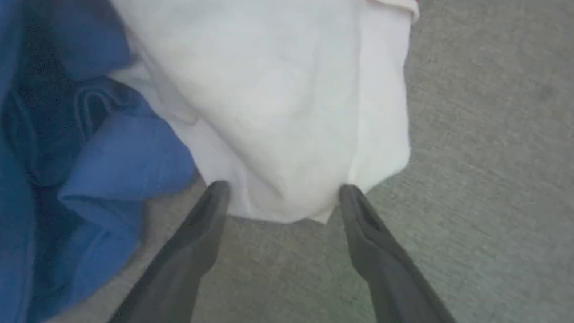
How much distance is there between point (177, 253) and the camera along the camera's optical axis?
0.07 metres

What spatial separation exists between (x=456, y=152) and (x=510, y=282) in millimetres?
51

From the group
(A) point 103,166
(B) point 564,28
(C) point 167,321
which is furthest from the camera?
(B) point 564,28

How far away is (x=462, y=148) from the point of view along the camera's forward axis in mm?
115

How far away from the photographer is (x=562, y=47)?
121 millimetres

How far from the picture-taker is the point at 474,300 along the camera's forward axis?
4.00 inches

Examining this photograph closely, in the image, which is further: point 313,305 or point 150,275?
point 313,305

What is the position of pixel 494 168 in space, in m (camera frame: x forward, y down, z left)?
(0.113, 0.003, -0.082)

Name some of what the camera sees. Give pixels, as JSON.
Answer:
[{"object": "white sleeve", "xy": [277, 91]}]

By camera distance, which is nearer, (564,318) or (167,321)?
(167,321)

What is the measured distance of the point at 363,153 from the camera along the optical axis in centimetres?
11.3

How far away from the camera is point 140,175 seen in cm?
10.5

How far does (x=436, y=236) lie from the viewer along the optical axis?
108mm

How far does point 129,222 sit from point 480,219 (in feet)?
0.45

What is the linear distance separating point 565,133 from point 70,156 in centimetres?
20.4

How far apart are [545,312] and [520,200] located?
40 mm

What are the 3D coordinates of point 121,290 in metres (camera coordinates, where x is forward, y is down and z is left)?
(0.111, 0.053, 0.068)

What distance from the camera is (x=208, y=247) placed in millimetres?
85
